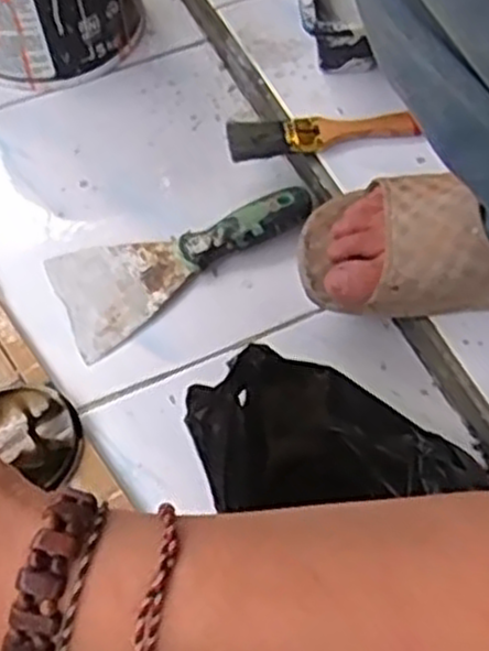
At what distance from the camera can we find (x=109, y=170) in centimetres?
68.1

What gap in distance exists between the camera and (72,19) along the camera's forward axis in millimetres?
672

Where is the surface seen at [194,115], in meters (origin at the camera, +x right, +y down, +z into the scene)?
(-0.044, -0.185, 0.713)

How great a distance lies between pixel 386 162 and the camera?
638 mm

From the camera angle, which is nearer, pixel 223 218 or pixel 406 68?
pixel 406 68

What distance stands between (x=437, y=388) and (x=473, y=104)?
0.750 ft

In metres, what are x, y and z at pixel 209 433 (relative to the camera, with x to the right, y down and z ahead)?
(-0.017, 0.054, 0.425)

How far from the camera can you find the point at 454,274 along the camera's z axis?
530 mm

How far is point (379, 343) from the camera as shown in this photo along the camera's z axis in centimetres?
59.9

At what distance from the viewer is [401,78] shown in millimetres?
430

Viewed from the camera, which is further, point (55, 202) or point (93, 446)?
point (55, 202)

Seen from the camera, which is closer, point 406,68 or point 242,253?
point 406,68

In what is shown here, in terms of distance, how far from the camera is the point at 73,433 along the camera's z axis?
552 millimetres

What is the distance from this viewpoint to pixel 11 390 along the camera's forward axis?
57.3 centimetres

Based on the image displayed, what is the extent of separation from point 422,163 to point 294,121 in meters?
0.106

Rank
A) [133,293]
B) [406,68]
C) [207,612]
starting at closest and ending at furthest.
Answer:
[207,612] < [406,68] < [133,293]

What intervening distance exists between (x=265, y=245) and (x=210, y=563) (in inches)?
16.86

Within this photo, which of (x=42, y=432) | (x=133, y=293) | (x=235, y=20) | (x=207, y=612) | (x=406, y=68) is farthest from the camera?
(x=235, y=20)

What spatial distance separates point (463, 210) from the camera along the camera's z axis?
1.746 ft

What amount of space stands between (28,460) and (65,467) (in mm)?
24

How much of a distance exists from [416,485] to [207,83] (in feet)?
1.400

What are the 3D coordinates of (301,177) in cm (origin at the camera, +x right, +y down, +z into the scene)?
(4.6, -11.8, 65.6)

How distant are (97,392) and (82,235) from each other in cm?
13.6
